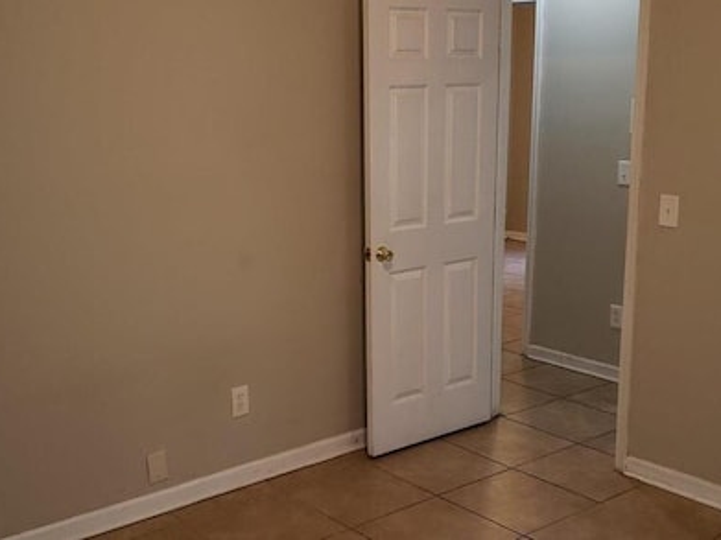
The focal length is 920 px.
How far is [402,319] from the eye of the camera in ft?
12.2

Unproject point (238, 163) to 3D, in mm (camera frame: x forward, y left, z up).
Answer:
(3263, 433, 380)

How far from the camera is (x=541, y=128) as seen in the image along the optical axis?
478 cm

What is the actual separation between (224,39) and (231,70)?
108 millimetres

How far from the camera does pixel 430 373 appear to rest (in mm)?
3867

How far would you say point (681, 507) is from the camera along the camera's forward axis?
332 cm

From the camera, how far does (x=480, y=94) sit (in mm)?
3768

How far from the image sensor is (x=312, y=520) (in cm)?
323

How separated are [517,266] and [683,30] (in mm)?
4722

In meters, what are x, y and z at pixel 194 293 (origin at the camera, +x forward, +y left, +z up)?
(3.23, 0.58, -0.08)

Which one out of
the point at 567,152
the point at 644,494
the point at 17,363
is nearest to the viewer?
the point at 17,363

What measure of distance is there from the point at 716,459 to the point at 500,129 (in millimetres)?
1543

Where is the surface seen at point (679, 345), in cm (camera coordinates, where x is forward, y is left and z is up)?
(337, -115, -27)

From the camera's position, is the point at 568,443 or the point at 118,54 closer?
the point at 118,54

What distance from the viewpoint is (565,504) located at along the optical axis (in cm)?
336

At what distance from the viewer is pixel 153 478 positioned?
3.24 meters

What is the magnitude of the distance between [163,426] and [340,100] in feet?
4.55

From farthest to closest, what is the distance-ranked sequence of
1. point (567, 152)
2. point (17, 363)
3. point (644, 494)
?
point (567, 152) → point (644, 494) → point (17, 363)

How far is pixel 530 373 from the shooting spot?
4.88 meters

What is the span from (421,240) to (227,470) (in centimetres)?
117

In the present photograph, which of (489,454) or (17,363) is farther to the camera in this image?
(489,454)

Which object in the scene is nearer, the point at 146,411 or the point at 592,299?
the point at 146,411

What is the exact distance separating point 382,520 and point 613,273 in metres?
2.01
